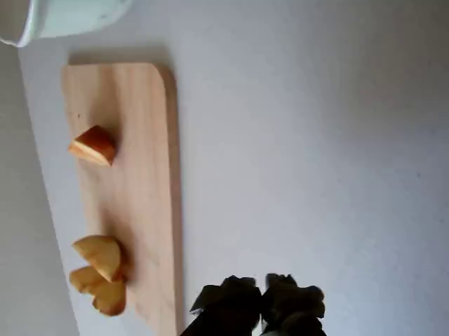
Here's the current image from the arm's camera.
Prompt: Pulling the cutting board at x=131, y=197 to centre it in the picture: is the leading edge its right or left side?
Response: right

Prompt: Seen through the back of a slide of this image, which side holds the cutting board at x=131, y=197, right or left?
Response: right

